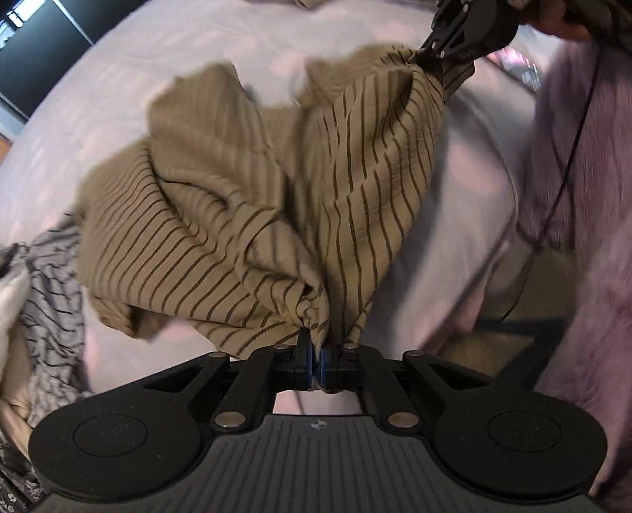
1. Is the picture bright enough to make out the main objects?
Yes, it's bright enough.
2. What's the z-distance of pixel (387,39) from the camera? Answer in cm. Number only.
33.4
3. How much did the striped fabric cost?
The photo can't tell that.
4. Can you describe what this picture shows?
A robot gripper holds a brown striped piece of fabric over a pale surface with pink spots, while another black gripper holds the fabric at the upper right.
